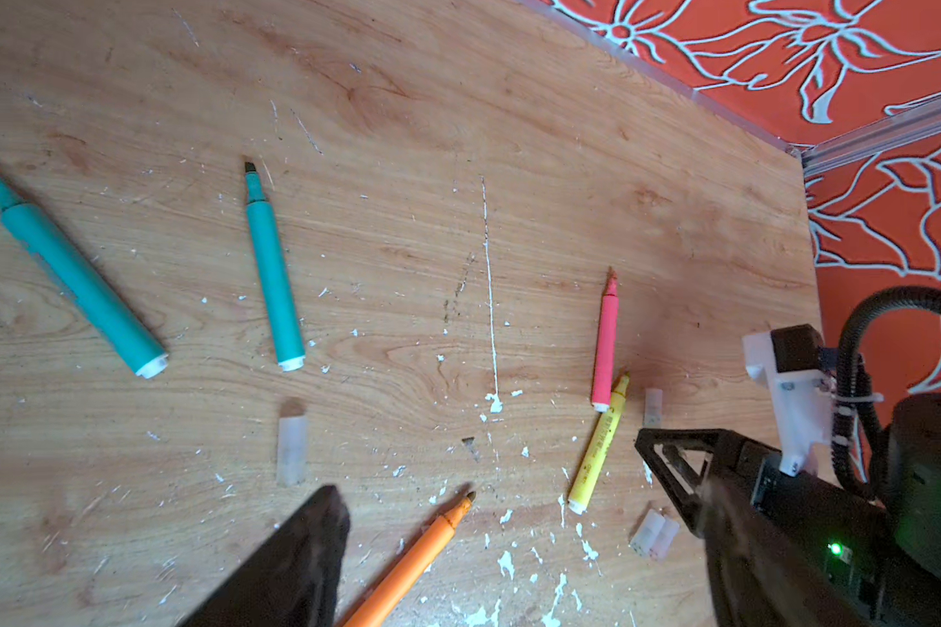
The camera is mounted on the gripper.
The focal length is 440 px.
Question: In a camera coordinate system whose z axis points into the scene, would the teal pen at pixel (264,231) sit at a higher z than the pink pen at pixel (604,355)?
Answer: no

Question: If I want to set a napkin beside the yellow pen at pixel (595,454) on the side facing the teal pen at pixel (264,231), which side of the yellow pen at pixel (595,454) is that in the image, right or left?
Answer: left

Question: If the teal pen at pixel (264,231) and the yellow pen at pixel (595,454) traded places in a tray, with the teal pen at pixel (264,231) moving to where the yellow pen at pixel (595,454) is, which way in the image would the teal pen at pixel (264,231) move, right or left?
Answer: right

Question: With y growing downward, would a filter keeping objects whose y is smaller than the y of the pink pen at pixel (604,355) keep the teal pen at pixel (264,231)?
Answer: yes

